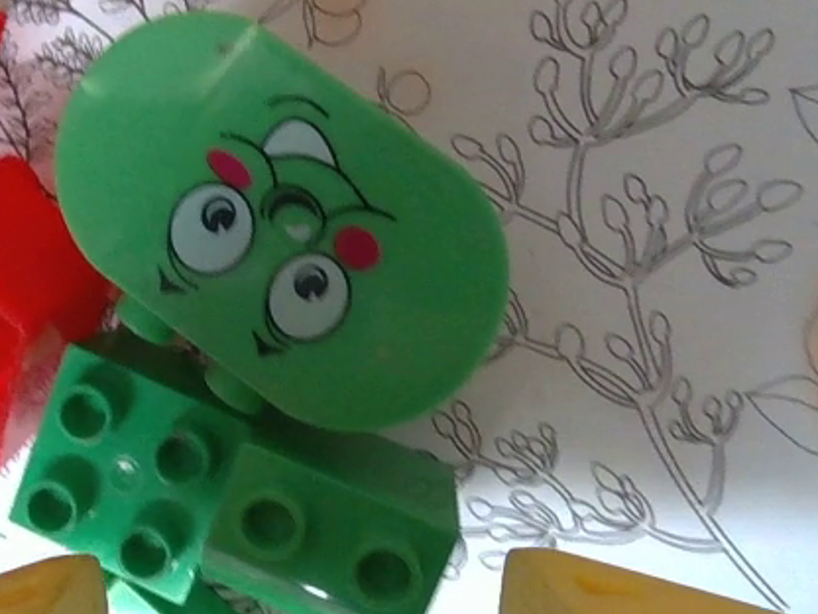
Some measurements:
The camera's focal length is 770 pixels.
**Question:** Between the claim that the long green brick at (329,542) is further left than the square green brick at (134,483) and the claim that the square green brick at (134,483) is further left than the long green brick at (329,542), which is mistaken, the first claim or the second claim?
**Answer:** the first claim

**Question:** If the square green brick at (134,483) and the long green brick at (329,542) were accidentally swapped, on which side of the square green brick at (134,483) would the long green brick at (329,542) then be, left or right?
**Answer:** left

